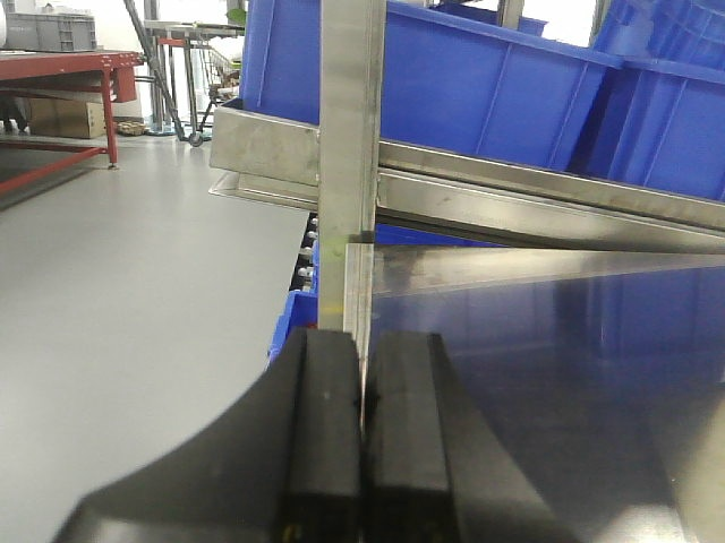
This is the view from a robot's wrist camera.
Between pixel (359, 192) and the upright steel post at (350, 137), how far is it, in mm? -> 60mm
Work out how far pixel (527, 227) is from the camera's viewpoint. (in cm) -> 62.8cm
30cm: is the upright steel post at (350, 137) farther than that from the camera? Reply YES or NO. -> YES
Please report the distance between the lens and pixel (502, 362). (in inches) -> 15.1in
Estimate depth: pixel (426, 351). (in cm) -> 10.4cm
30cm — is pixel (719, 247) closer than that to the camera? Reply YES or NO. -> NO
